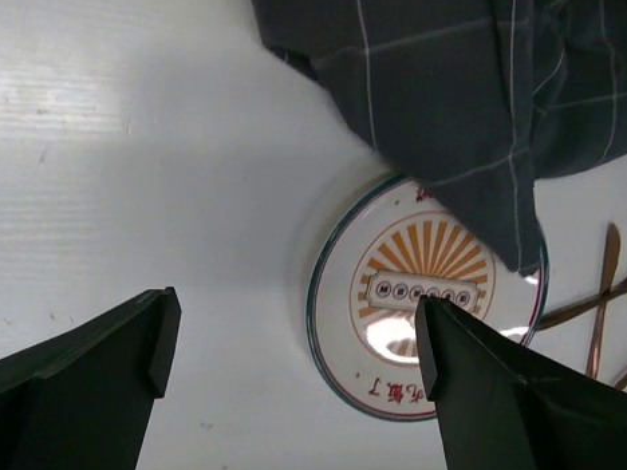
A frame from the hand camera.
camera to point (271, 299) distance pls 369 mm
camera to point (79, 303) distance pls 331 mm
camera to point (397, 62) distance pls 295 mm
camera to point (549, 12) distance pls 331 mm
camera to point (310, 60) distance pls 334 mm
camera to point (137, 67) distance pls 310 mm
